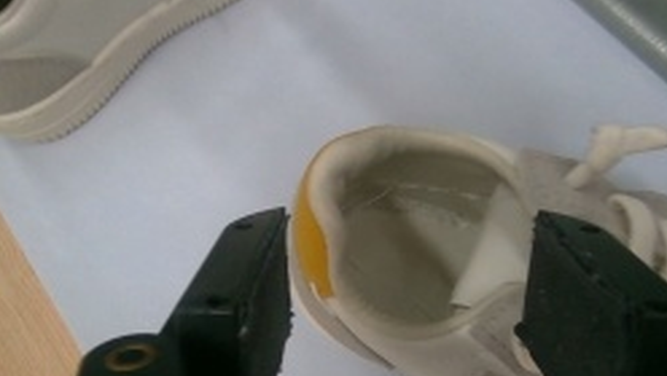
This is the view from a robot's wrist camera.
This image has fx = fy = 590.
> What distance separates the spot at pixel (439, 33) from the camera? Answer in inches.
8.7 in
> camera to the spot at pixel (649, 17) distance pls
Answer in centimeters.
20.6 cm
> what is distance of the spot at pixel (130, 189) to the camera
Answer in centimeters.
21.7 cm
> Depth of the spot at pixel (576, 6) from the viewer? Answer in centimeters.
21.6 cm
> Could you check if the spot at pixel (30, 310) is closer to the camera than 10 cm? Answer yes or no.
no
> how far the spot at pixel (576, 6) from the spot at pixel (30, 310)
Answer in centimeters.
23.9 cm
